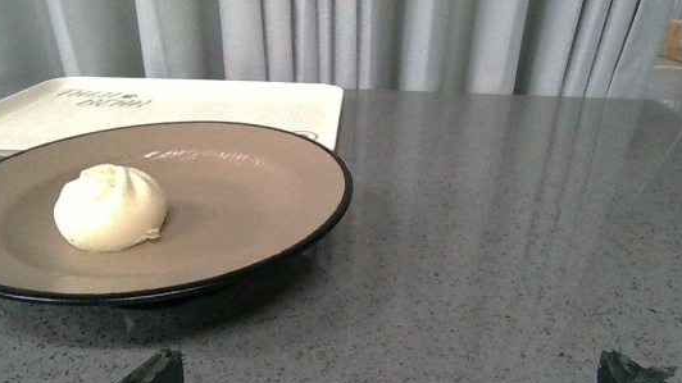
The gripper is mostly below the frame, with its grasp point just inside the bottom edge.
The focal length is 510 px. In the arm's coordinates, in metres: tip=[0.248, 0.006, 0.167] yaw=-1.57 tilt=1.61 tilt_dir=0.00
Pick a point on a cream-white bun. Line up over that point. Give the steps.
Cream-white bun: pixel (112, 206)
Spot straight below the gripper: below the image
Offset right in the image ~ -0.124 m
Offset up in the image ~ 0.164 m
Image right, in the arm's axes = (cos(yaw), sin(yaw)) = (cos(-1.57), sin(-1.57)) = (0.001, -1.000)
Image up, in the arm's axes = (-sin(yaw), cos(yaw)) = (1.000, 0.001)
Move = offset right * image right + offset up * image up = -0.124 * (0.001, -1.000) + 0.164 * (1.000, 0.001) = (0.164, 0.124) m
Target = tip + move = (0.248, 0.006) + (0.164, 0.124) = (0.412, 0.130) m
Length of the move = sqrt(0.164**2 + 0.124**2) = 0.206 m
Lined up before moving (within 0.02 m)? 0.206 >= 0.02, so no
